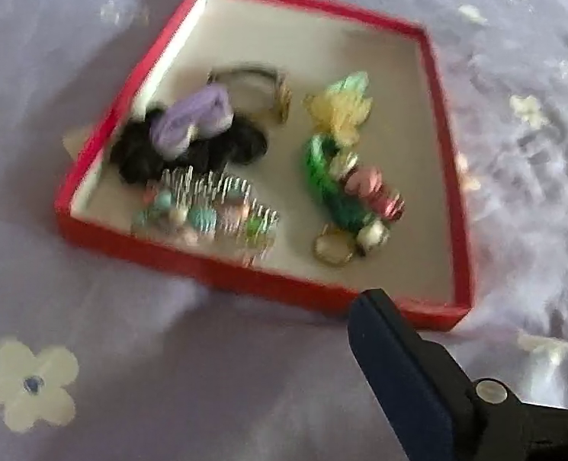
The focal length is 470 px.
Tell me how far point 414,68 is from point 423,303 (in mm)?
245

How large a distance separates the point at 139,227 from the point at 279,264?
74 mm

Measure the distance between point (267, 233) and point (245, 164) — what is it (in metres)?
0.05

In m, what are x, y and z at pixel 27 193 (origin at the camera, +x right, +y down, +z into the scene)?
(-0.137, -0.018, 0.227)

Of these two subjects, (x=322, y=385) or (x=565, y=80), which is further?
(x=565, y=80)

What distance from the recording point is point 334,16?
0.40 metres

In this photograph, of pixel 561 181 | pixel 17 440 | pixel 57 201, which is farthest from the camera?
pixel 561 181

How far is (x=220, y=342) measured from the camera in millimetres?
205

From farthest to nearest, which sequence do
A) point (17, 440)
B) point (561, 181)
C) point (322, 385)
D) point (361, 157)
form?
point (561, 181)
point (361, 157)
point (322, 385)
point (17, 440)

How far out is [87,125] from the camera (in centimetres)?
26.9

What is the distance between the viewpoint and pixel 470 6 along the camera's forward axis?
0.48 m

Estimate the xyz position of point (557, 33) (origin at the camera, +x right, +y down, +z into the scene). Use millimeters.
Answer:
(390, -239, 522)

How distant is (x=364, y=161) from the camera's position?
307 mm

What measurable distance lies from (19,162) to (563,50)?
0.61 m

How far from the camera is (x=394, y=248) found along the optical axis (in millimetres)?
267

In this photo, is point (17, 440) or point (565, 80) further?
point (565, 80)

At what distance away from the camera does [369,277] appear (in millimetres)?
252

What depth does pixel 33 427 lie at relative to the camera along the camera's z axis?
0.15 metres

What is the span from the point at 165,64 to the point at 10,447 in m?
0.28

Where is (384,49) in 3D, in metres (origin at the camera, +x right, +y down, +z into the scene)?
(0.096, -0.156, 0.396)

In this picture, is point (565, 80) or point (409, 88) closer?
point (409, 88)

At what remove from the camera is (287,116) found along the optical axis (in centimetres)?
31.8

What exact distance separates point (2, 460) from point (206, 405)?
0.08m
